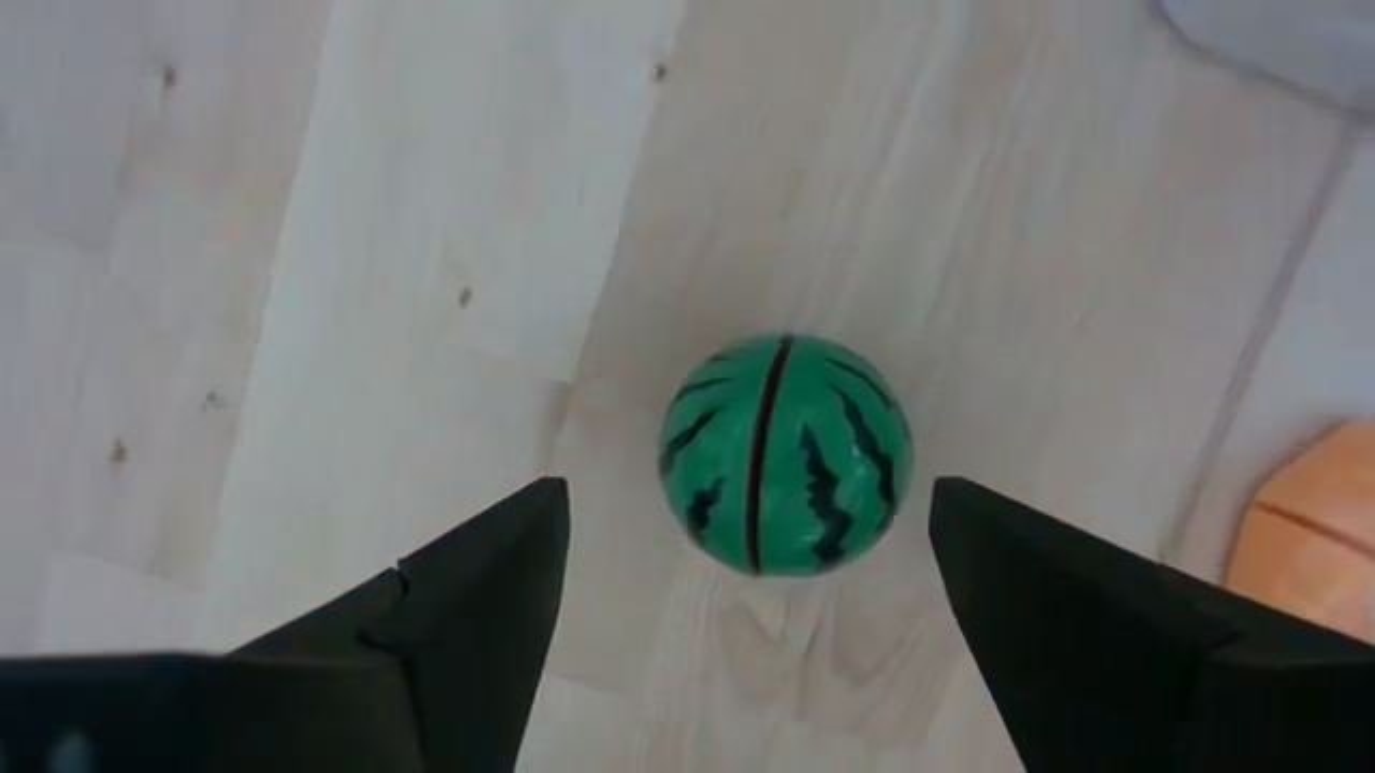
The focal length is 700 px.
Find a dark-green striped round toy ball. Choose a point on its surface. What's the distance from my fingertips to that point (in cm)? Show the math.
Where the fingertips would meet: at (757, 514), depth ≈ 11.0 cm
Dark-green striped round toy ball: at (785, 454), depth ≈ 15.6 cm
Ahead = object depth - fingertip depth = 15.6 - 11.0 = 4.6 cm
Right of the fingertips ≈ 1.1 cm
Down from the fingertips ≈ -0.5 cm
Distance = √(ahead² + right² + down²) = √(4.6² + 1.1² + (-0.5)²) = 4.8 cm
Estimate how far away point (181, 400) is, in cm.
21.2
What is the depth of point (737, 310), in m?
0.208
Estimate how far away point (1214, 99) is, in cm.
19.8
